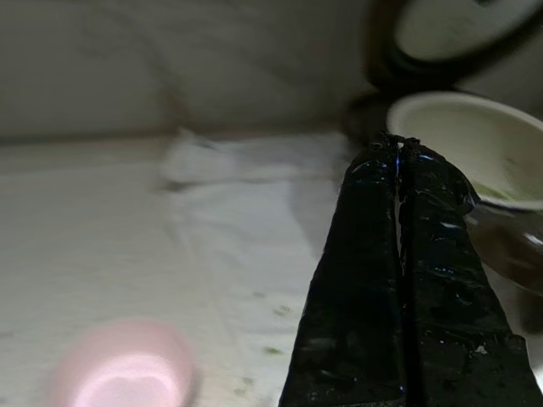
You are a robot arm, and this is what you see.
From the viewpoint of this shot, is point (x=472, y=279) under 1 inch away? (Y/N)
N
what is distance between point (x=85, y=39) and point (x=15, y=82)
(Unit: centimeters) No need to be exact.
10 centimeters
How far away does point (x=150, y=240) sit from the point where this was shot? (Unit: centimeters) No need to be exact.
Depth: 62 centimeters.
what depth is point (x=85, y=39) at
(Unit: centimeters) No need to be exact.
About 63 centimeters from the camera.
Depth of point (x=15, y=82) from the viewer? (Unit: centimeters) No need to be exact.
It's about 64 centimeters away.
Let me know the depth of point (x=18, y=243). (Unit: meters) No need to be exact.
0.61 meters.
